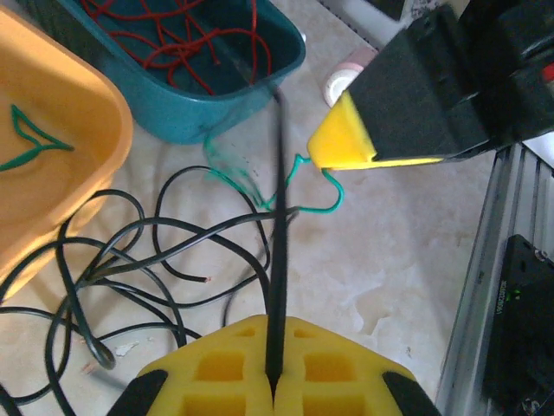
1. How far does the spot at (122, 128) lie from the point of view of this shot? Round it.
Approximately 7 in.
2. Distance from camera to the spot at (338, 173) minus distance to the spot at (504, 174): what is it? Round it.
Approximately -5 in.
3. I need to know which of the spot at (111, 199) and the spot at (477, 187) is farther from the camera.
The spot at (477, 187).
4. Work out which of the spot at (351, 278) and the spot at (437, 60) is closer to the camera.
The spot at (437, 60).
